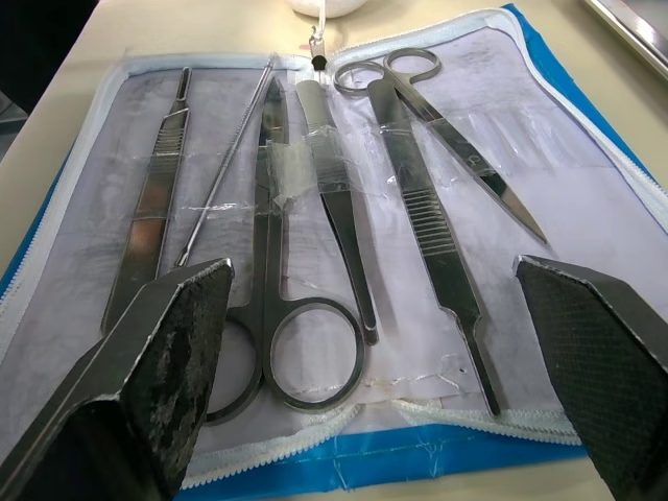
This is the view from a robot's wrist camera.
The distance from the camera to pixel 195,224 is 113 millimetres.
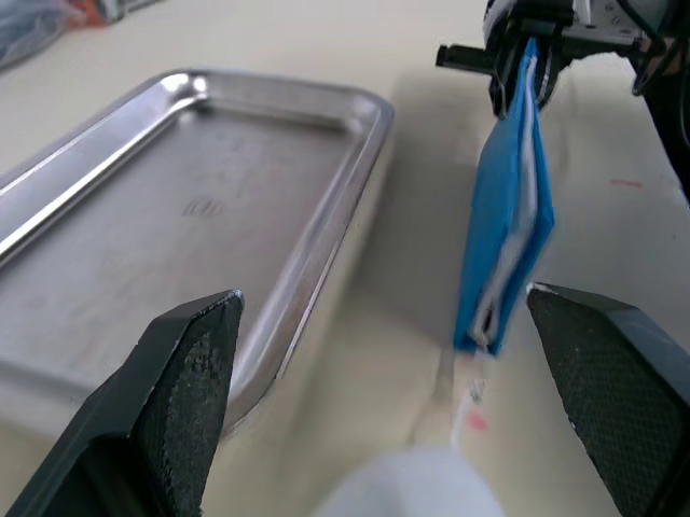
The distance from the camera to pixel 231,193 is 284 millimetres.
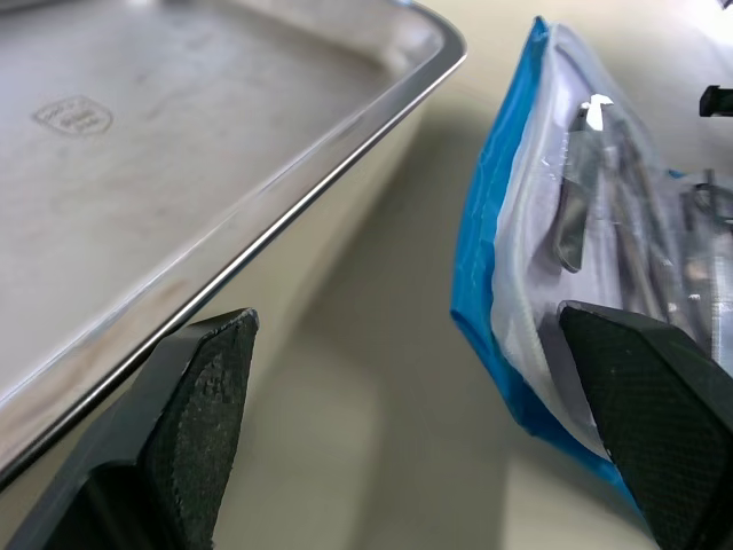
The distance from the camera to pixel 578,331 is 93 millimetres.
